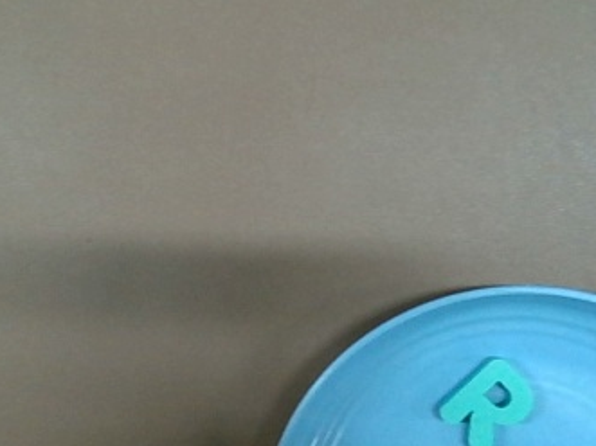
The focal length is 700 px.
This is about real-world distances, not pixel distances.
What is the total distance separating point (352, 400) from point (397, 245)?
2.54 inches

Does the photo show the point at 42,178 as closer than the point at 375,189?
No

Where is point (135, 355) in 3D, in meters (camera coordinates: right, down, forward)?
(-0.070, 0.058, 0.300)

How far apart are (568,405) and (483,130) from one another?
113mm

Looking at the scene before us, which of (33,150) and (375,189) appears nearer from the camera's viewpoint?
(375,189)

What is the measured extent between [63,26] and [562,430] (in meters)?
0.263

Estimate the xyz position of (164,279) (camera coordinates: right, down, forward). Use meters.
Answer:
(-0.057, 0.025, 0.297)

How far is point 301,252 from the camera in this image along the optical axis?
0.942 feet

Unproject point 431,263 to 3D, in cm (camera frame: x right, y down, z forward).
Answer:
(5.3, 1.7, 27.8)

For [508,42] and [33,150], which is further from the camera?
[33,150]

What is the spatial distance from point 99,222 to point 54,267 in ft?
0.096

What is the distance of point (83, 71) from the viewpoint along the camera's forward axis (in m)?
0.302

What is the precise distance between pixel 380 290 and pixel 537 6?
0.124 m

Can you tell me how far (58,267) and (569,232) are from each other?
0.214 meters

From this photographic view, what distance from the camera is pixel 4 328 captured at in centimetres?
31.0

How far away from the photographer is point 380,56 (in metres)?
0.282

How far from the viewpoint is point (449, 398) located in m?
0.268

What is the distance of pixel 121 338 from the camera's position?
0.301 meters

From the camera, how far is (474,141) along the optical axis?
0.276 m

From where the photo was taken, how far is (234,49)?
291mm

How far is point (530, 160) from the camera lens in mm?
272
